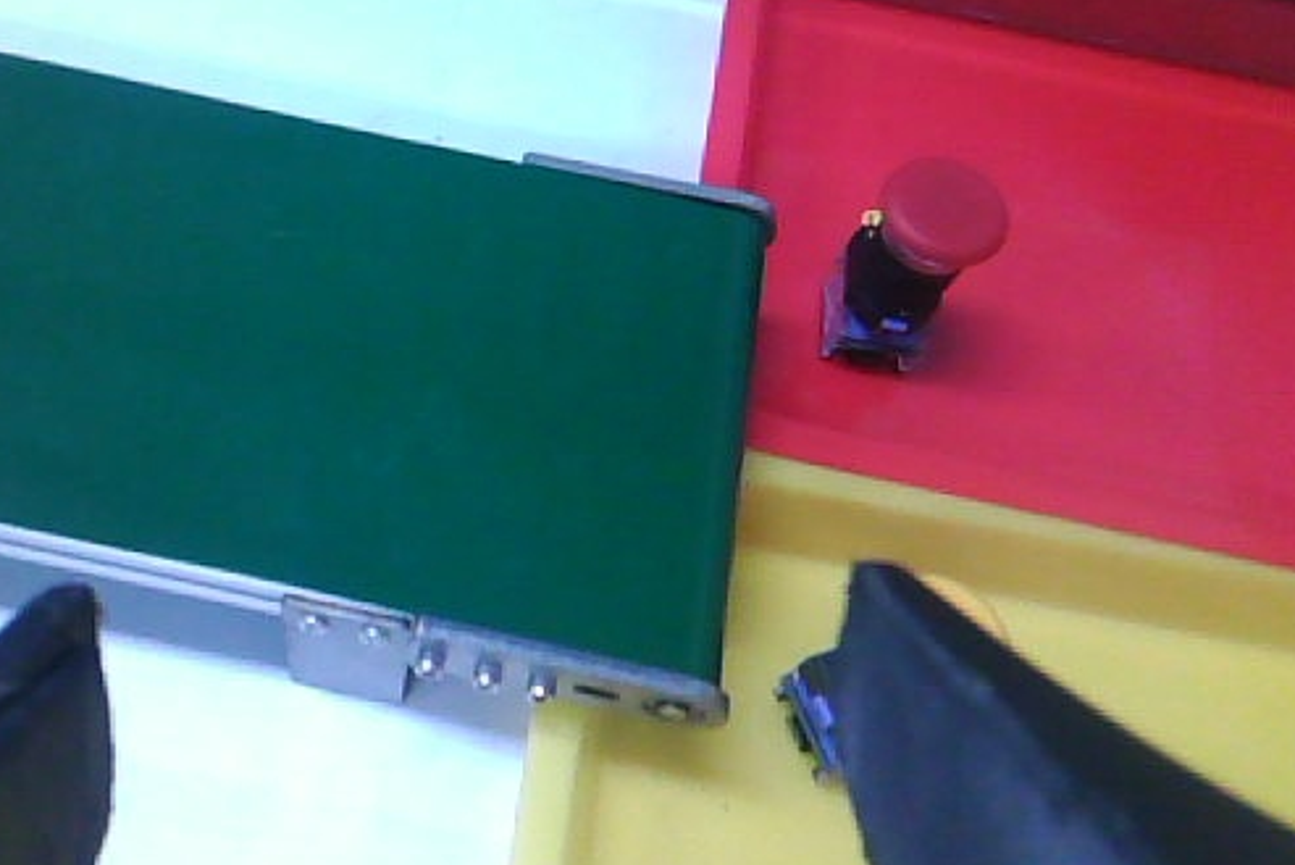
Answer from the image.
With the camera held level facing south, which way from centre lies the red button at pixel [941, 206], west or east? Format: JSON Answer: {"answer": "west"}
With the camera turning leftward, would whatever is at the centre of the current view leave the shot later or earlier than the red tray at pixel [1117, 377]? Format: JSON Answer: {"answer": "later"}
